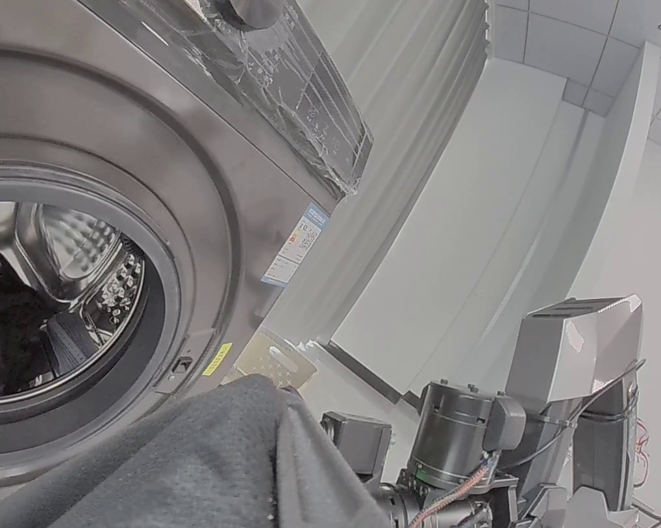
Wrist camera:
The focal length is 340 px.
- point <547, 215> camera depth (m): 2.31
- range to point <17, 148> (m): 0.13
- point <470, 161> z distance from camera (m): 2.50
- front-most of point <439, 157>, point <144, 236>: point <144, 236>
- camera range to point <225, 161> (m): 0.26
